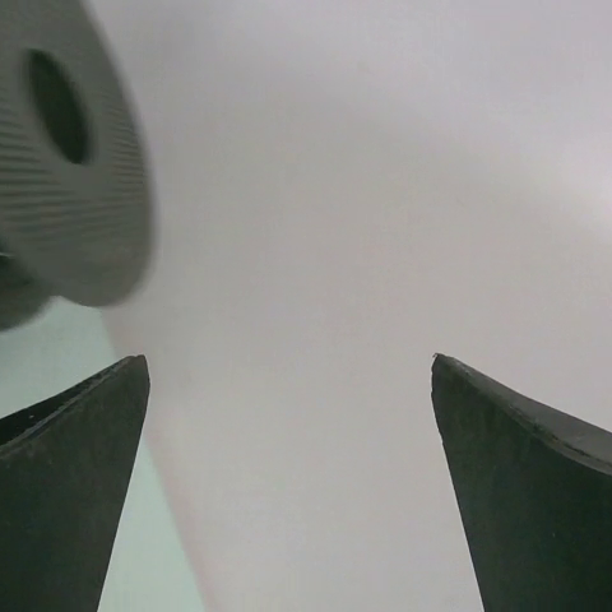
<question>Is the perforated flange near [12, 83] left or right of the gripper, and by how much?
A: left: 11.7 cm B: right: 11.7 cm</question>
<answer>A: left: 11.7 cm</answer>
<question>After a 7 cm push forward along its pointing axis, is the end effector still shy of the perforated flange near [12, 83]?
A: No B: Yes</question>
<answer>B: Yes</answer>
